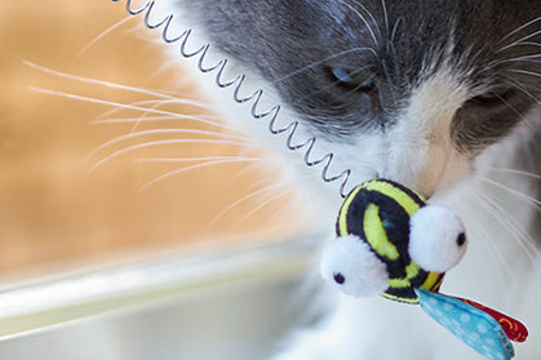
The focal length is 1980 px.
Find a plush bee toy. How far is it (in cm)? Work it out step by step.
Position in the image: (412, 263)
Edge pixels: (342, 203), (514, 350)
Span in pixels = sqrt((514 - 342)^2 + (350 - 203)^2) = 226 px
Actual span: about 5.4 cm
Depth = focal length * actual span / span in pixels = 1980 * 5.4 / 226 = 47.3 cm
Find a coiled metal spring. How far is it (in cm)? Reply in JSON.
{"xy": [156, 27], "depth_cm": 55.7}
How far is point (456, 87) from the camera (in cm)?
50.8
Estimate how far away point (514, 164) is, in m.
0.552
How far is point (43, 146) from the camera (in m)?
0.609
